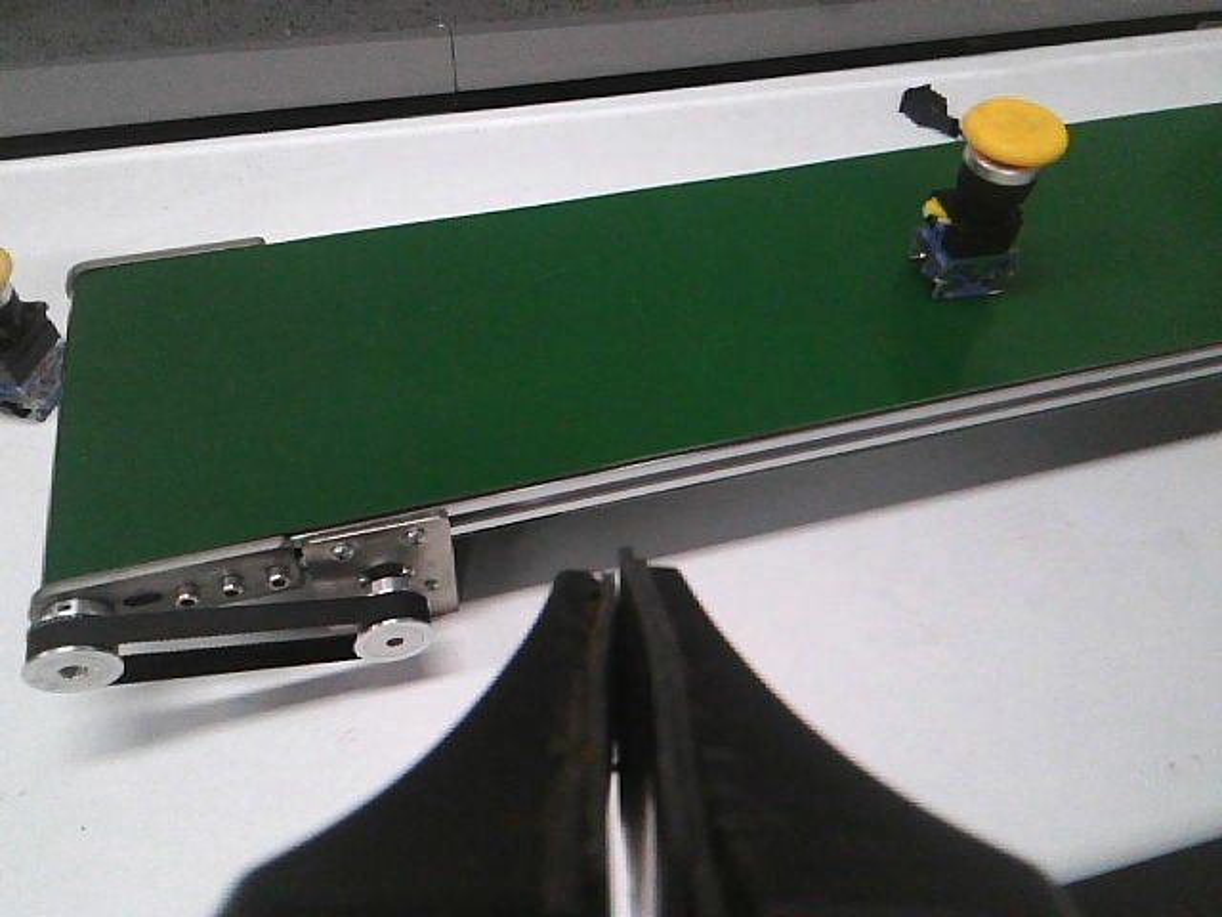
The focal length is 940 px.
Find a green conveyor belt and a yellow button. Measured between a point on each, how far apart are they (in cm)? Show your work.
Green conveyor belt: at (312, 383), depth ≈ 36.0 cm
Yellow button: at (1012, 132), depth ≈ 35.6 cm
Offset across the image ≈ 28.1 cm
Depth offset = 36.0 − 35.6 = 0.4 cm
Distance = √(offset across the image² + depth offset²) = √(28.1² + 0.4²) = 28.1 cm
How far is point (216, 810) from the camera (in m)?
0.33
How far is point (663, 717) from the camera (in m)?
0.08
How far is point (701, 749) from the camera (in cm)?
7.2
